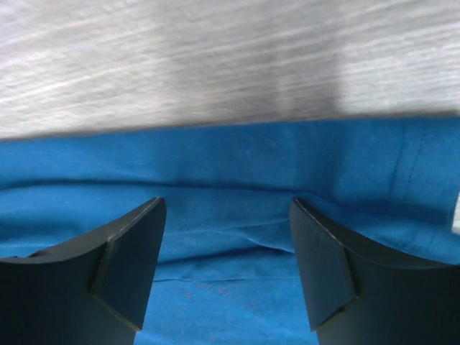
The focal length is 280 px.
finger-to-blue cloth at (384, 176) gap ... 0.080 metres.
